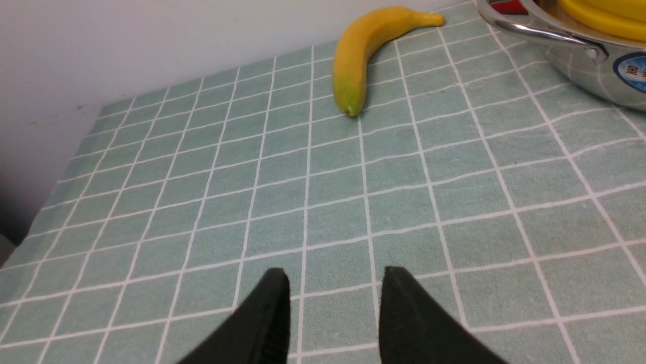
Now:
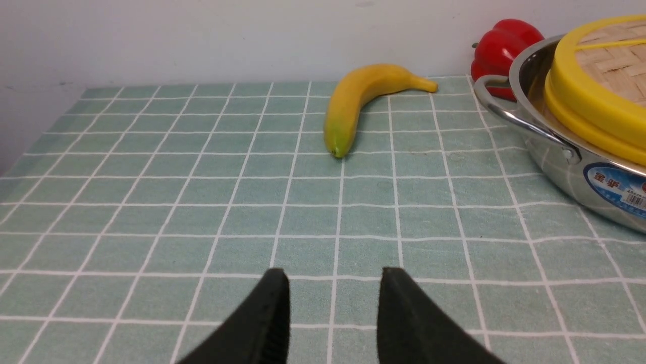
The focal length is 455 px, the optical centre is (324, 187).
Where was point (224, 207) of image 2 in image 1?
[250, 191]
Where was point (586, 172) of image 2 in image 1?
[616, 67]
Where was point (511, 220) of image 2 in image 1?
[545, 139]
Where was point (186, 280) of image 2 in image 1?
[227, 268]
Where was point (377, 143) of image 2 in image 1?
[391, 92]
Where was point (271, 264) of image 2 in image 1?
[304, 237]
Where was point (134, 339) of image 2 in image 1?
[188, 333]
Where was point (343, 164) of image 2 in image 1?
[359, 121]
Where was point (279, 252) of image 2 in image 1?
[311, 223]
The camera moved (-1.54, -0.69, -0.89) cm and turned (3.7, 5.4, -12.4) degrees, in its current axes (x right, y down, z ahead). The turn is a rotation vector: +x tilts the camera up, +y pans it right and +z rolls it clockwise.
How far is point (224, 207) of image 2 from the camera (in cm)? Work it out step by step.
Match in image 1: (250, 191)
Lens distortion: small
Corrected for the turn = (250, 191) rotated by (-3.7, -5.4, 12.4) degrees = (203, 200)
Shift in x = 203 - 224 = -21 px
Pixels from centre = 203 - 324 = -121 px
Depth = (focal length * move right - pixels from centre * move ahead) / shift = (455 * (-1.54) - (-121) * (-0.89)) / (-21) = (-700.7 - 107.69) / (-21) = -808.39 / (-21) = 38.5 cm
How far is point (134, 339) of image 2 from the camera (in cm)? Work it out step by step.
Match in image 1: (188, 333)
Lens distortion: small
Corrected for the turn = (188, 333) rotated by (-3.7, -5.4, 12.4) degrees = (103, 332)
Shift in x = 103 - 134 = -31 px
Pixels from centre = 103 - 324 = -221 px
Depth = (focal length * move right - pixels from centre * move ahead) / shift = (455 * (-1.54) - (-221) * (-0.89)) / (-31) = (-700.7 - 196.69) / (-31) = -897.39 / (-31) = 28.9 cm
